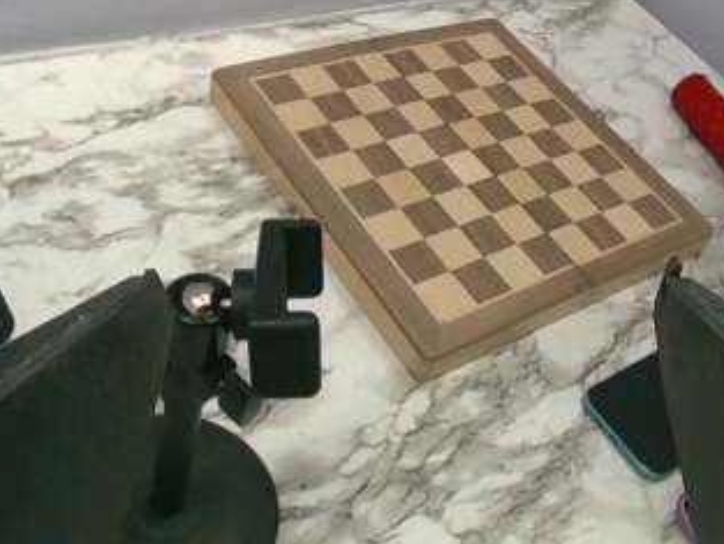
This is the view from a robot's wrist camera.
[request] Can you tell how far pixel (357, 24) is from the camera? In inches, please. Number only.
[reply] 32.2
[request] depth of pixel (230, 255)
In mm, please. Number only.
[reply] 600
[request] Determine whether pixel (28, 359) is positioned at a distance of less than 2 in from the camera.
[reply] no
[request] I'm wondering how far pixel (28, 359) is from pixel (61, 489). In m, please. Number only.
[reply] 0.017
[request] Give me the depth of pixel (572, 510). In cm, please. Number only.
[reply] 52.8
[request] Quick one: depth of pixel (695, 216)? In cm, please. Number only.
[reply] 69.2
